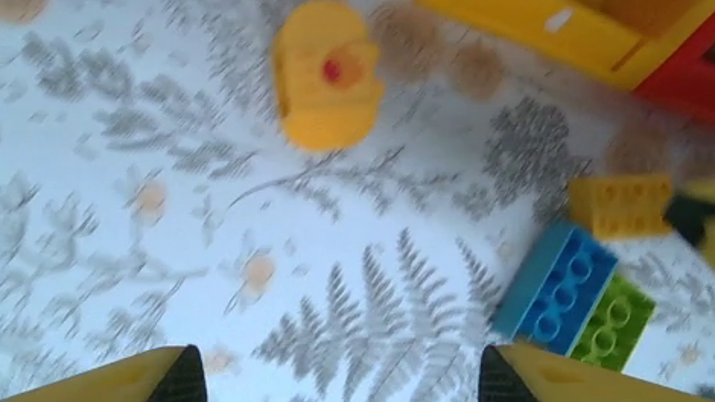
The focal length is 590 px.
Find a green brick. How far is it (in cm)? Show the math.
Location: (621, 315)
Edge pixels: (591, 314), (638, 340)
Apparent size = sqrt((638 - 591)^2 + (340 - 314)^2) = 54 px
Physical size: about 2.7 cm
Depth = focal length * physical size / apparent size = 590 * 2.7 / 54 = 29.5 cm
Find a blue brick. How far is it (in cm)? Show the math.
Location: (560, 283)
Edge pixels: (528, 339), (587, 233)
Apparent size = sqrt((587 - 528)^2 + (339 - 233)^2) = 121 px
Physical size: about 5.8 cm
Depth = focal length * physical size / apparent size = 590 * 5.8 / 121 = 28.3 cm
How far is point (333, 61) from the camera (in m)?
0.249
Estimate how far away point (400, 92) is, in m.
0.289
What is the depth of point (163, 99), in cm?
26.2
